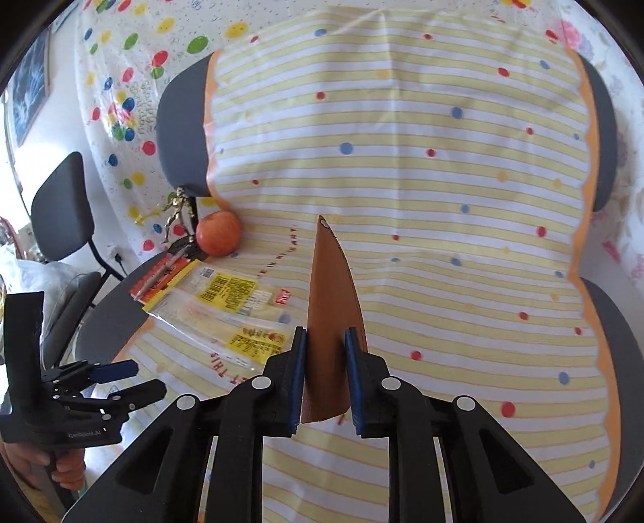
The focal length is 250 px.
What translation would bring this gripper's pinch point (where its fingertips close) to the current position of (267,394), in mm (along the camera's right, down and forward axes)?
(-20, 3, -55)

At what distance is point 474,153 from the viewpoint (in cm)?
22.3

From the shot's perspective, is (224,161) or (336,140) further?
(224,161)

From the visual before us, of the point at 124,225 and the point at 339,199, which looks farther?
the point at 124,225

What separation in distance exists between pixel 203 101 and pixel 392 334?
43.3 centimetres

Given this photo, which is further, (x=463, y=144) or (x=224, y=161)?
(x=224, y=161)

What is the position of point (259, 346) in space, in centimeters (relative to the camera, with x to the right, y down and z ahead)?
(-5.6, 6.3, 20.5)

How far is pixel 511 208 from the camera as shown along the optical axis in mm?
241

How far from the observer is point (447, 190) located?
0.260 metres

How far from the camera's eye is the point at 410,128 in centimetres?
22.8

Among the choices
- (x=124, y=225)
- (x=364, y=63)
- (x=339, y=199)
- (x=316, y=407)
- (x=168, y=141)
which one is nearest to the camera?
(x=316, y=407)

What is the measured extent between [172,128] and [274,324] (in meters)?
0.416

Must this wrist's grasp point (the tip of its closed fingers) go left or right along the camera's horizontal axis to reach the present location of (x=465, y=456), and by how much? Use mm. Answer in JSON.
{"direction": "right", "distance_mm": 37}

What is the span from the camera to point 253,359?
0.196m

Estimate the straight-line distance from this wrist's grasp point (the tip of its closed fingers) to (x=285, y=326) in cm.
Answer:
9.4

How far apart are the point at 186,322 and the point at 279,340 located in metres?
0.112

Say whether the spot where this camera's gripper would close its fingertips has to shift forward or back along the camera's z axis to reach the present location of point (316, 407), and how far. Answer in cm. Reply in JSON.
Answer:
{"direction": "back", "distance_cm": 2.7}

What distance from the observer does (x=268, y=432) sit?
0.216 feet

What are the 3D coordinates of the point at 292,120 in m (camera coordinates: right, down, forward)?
(-0.039, -0.185, 0.257)

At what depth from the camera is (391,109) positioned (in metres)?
0.220

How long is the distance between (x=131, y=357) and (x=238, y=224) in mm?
260

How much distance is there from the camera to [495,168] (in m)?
0.224

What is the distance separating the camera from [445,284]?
0.257m

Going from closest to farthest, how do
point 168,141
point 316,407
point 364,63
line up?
point 316,407 < point 364,63 < point 168,141

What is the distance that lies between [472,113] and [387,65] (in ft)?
0.359

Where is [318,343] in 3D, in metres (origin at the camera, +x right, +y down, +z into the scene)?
(-0.003, 0.033, 0.115)
